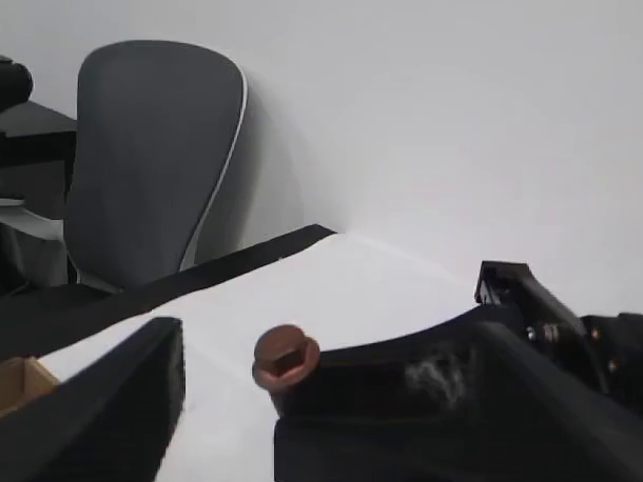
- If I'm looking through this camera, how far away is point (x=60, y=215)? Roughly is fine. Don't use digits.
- One thousand two hundred thirty-nine millimetres.
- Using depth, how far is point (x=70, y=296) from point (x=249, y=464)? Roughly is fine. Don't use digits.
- Eight hundred ninety-six millimetres.
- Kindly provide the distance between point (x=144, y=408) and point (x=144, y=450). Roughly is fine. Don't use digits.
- Eight millimetres.
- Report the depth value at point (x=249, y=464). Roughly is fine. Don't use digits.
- Four hundred thirty-six millimetres.
